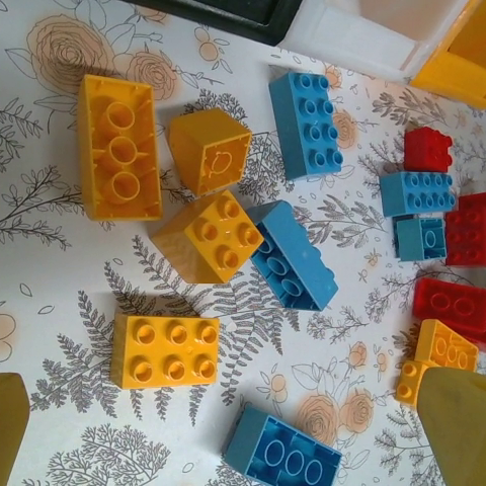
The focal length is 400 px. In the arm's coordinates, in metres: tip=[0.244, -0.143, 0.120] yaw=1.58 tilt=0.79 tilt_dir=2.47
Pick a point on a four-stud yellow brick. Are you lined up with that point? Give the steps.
Four-stud yellow brick: pixel (209, 238)
Where the gripper would land if lowered vertically: (99, 344)
Gap right in the picture ≈ 0.035 m
Gap up in the picture ≈ 0.047 m
Picture right, in the arm's axes = (cos(yaw), sin(yaw)) = (cos(1.58), sin(1.58)) = (-0.009, 1.000)
Picture up, in the arm's axes = (-sin(yaw), cos(yaw)) = (-1.000, -0.009)
Move = gap right * picture right + gap up * picture up = 0.035 * (-0.009, 1.000) + 0.047 * (-1.000, -0.009) = (-0.047, 0.035) m
Target = tip + move = (0.244, -0.143) + (-0.047, 0.035) = (0.197, -0.108) m
Length of the move = sqrt((-0.047)^2 + 0.035^2) = 0.059 m
Lined up (within 0.02 m)? 0.059 >= 0.02, so no
